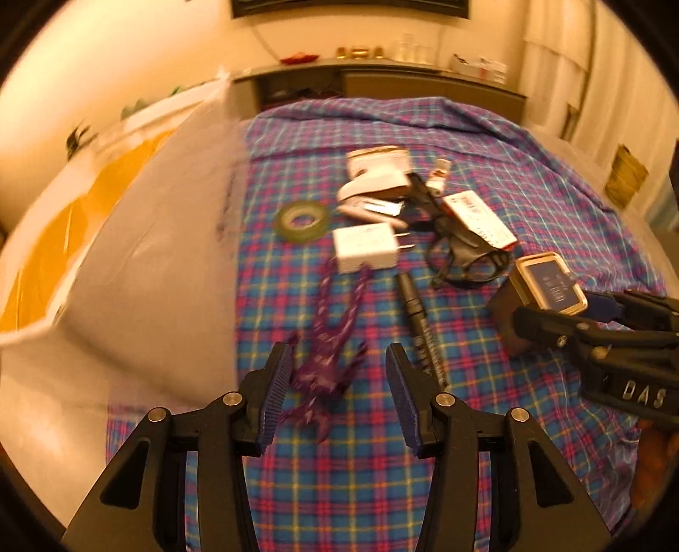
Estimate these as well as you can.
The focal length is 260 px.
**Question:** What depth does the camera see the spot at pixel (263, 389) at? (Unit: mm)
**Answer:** 80 millimetres, roughly.

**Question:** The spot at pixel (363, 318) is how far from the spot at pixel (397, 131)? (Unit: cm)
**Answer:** Looks like 32.1 centimetres.

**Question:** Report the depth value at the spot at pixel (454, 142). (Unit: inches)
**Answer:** Roughly 12.5 inches.

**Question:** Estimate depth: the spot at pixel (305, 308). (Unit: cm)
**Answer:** Its depth is about 17.5 centimetres.

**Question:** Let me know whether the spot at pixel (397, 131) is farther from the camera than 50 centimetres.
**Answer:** nope

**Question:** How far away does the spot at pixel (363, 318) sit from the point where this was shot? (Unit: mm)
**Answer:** Close to 168 millimetres.

